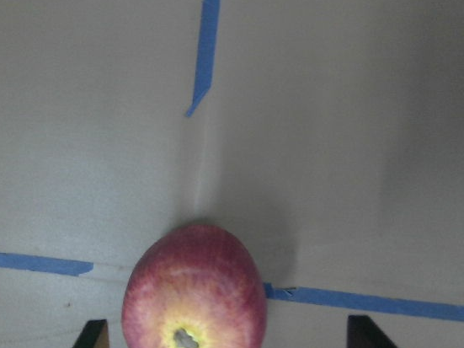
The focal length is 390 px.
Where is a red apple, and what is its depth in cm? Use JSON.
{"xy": [195, 313], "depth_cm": 17.6}
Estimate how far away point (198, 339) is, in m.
0.176
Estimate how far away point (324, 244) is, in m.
0.231
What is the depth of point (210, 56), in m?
0.223
